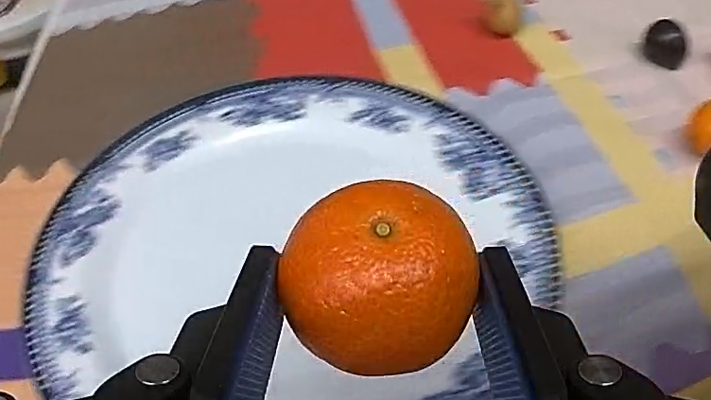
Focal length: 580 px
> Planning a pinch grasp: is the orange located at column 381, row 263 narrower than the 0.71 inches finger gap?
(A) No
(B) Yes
(A) No
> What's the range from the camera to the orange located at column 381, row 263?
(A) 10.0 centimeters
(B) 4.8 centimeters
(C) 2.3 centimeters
(A) 10.0 centimeters
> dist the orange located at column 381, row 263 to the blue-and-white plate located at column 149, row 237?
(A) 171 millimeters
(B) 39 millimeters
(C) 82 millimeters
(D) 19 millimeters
(A) 171 millimeters
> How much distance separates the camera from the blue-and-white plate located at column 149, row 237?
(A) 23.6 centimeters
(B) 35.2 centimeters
(A) 23.6 centimeters
